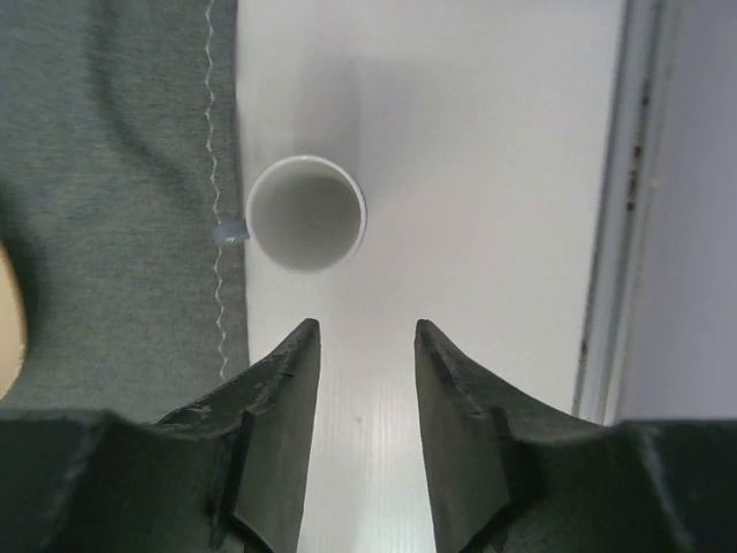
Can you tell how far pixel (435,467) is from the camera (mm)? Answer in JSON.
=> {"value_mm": 104}
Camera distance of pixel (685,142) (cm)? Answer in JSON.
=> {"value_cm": 32.2}
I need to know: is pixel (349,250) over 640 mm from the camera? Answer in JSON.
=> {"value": false}
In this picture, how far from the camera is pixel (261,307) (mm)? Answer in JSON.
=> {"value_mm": 355}
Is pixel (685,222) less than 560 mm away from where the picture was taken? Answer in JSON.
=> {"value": true}
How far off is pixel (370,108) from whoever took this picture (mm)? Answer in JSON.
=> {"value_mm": 328}
